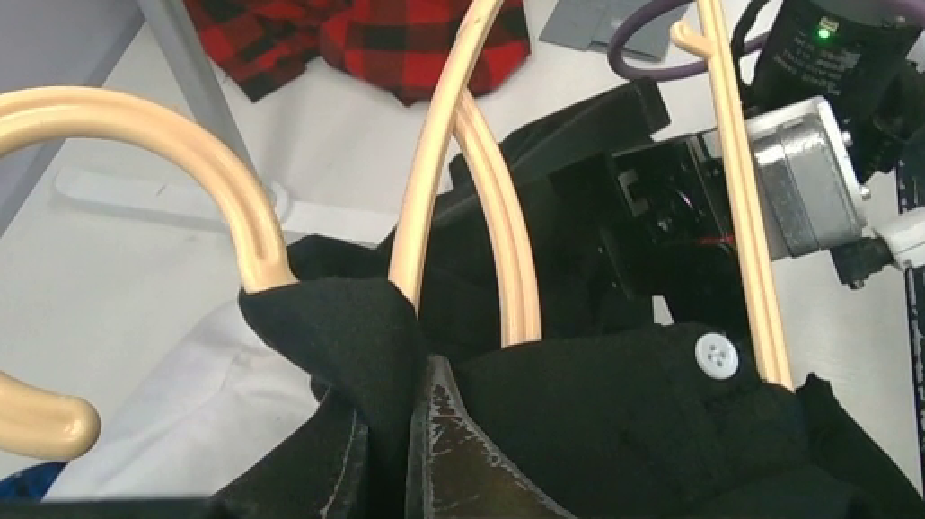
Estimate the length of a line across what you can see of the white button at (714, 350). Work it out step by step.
Actual size ≈ 1.1 cm
Endpoints: (706, 334), (727, 377)
Size in pixels = √((727 − 706)² + (377 − 334)²) = 48 px
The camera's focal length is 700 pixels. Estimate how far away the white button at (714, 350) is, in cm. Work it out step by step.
Depth = focal length × actual size / size in pixels = 700 × 1.1 / 48 = 16.0 cm
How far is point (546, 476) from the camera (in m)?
0.140
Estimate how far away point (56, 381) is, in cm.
51.1
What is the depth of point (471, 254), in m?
0.195
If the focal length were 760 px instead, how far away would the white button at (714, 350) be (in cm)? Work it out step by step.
Depth = focal length × actual size / size in pixels = 760 × 1.1 / 48 = 17.4 cm
